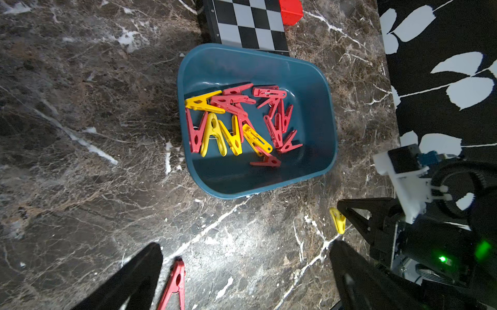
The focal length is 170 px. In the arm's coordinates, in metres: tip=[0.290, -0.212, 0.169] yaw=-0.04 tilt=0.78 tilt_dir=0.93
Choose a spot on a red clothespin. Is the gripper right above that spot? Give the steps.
Red clothespin: pixel (175, 287)
Spot straight below the gripper: (185, 208)
Gap right in the image ~ -0.010 m
Gap up in the image ~ -0.082 m
Image right, in the arm's axes = (cos(yaw), sin(yaw)) = (cos(-0.04), sin(-0.04)) = (0.999, -0.040)
Image up, in the arm's axes = (-sin(yaw), cos(yaw)) = (0.040, 0.999)
Move = gap right * image right + gap up * image up = -0.010 * (0.999, -0.040) + (-0.082) * (0.040, 0.999) = (-0.013, -0.082) m
Target = tip + move = (0.290, -0.212) + (-0.013, -0.082) = (0.277, -0.294) m
Length of the move = sqrt((-0.013)**2 + (-0.082)**2) = 0.083 m
Lined up (within 0.02 m)? 0.083 >= 0.02, so no
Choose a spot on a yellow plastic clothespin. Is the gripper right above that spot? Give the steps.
Yellow plastic clothespin: pixel (213, 128)
Spot straight below the gripper: (185, 208)
Gap right in the image ~ 0.027 m
Gap up in the image ~ 0.099 m
Image right, in the arm's axes = (cos(yaw), sin(yaw)) = (cos(-0.04), sin(-0.04)) = (0.999, -0.040)
Image up, in the arm's axes = (-sin(yaw), cos(yaw)) = (0.040, 0.999)
Move = gap right * image right + gap up * image up = 0.027 * (0.999, -0.040) + 0.099 * (0.040, 0.999) = (0.031, 0.098) m
Target = tip + move = (0.290, -0.212) + (0.031, 0.098) = (0.321, -0.114) m
Length of the move = sqrt(0.031**2 + 0.098**2) = 0.103 m
Lined up (within 0.02 m)? 0.103 >= 0.02, so no
